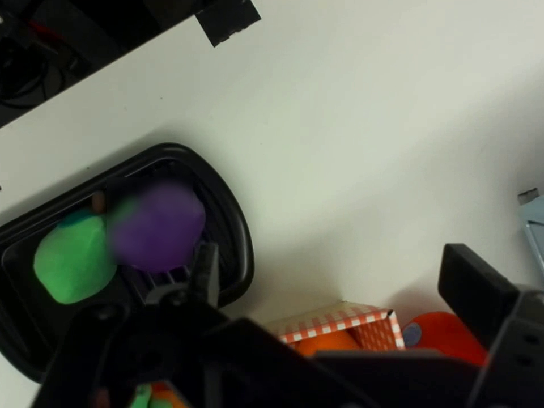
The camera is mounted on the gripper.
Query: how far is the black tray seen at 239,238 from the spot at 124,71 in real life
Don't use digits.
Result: Nineteen centimetres.
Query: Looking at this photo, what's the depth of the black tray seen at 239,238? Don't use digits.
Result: Thirty-five centimetres.
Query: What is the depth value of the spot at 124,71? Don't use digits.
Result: Thirty-seven centimetres.
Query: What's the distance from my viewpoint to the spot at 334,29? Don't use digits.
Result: Thirty-seven centimetres.
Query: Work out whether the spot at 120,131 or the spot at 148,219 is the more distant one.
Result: The spot at 120,131.
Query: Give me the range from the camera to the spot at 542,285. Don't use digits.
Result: Forty centimetres.
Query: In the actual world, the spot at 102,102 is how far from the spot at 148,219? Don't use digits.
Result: Fourteen centimetres.
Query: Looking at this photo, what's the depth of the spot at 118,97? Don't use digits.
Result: Thirty-eight centimetres.
